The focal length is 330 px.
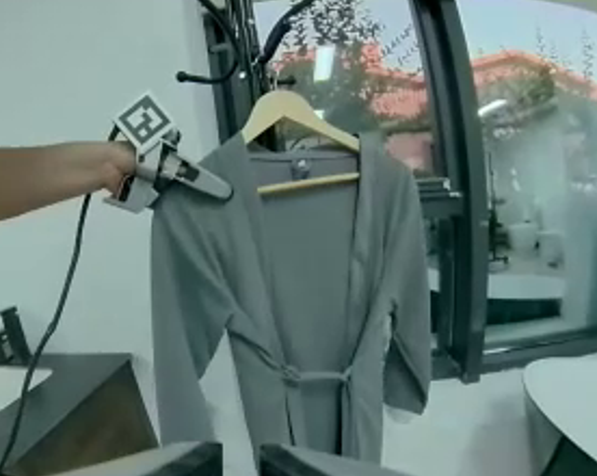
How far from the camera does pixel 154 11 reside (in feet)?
2.503

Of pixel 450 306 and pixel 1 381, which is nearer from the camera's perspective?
pixel 1 381

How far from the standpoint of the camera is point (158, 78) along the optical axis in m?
0.775

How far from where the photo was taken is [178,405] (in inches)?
16.92

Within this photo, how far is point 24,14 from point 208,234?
1.063 m

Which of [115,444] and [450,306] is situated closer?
[115,444]

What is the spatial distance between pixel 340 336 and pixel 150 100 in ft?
1.565

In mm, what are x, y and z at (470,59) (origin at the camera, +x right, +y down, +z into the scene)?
(580, -595, 1000)

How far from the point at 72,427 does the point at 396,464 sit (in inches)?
35.20

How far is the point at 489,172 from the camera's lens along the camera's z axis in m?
1.078

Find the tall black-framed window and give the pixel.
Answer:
[544,156]

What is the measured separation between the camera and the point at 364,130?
105.8 centimetres

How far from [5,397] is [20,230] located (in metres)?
0.484

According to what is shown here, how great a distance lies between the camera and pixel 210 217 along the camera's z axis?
461 millimetres

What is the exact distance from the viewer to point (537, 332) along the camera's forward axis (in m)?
1.210

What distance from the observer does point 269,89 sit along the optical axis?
1.811 feet

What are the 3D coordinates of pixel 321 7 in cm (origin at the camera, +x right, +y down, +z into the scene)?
(9.5, -76.1, 99.1)

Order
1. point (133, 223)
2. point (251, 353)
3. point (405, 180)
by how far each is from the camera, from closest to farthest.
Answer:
point (251, 353) < point (405, 180) < point (133, 223)
